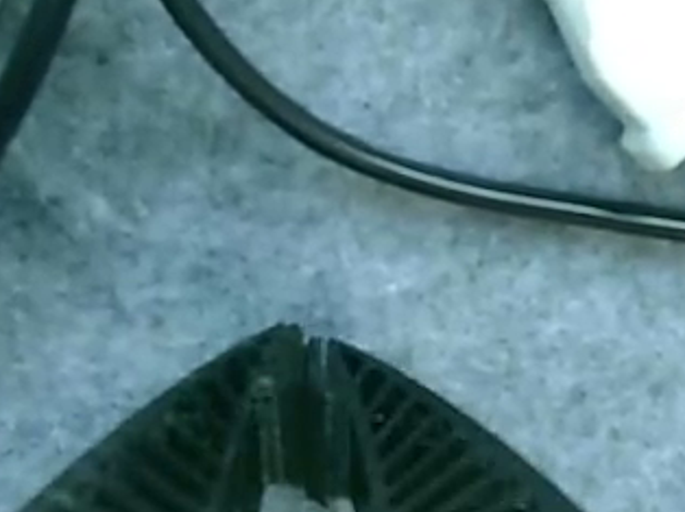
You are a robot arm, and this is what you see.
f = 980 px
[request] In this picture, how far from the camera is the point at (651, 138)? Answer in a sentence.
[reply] The camera depth at the point at (651, 138) is 11.7 centimetres.
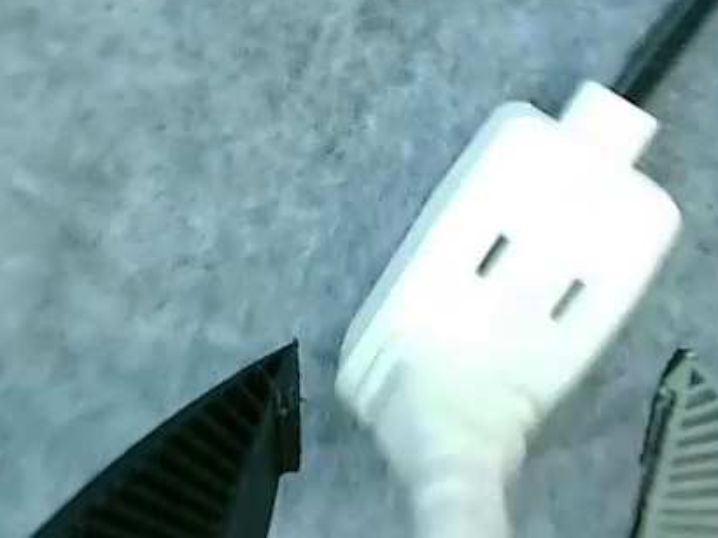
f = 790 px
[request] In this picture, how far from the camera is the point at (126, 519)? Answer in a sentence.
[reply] The camera depth at the point at (126, 519) is 9.1 centimetres.
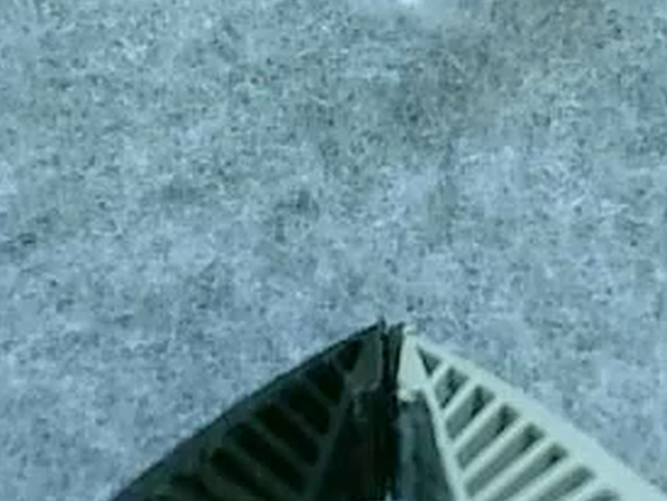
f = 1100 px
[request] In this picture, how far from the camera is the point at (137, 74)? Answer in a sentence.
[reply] The camera depth at the point at (137, 74) is 15.1 centimetres.
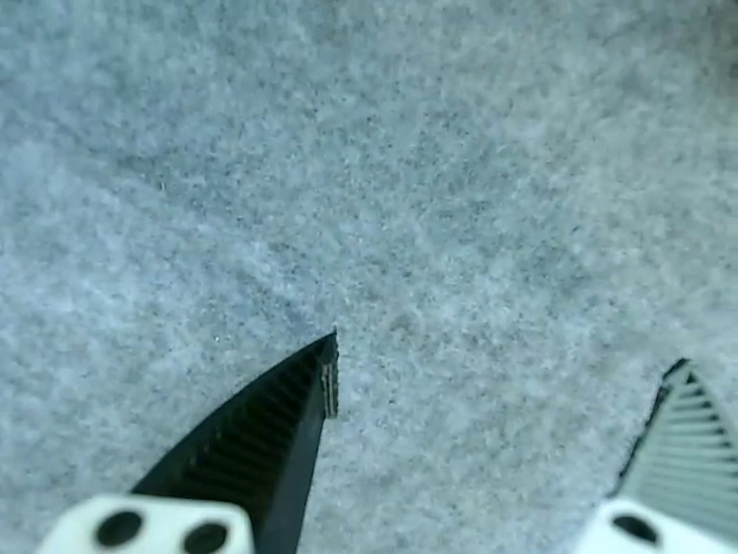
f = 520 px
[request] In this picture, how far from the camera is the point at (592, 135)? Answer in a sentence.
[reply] The camera depth at the point at (592, 135) is 12.1 centimetres.
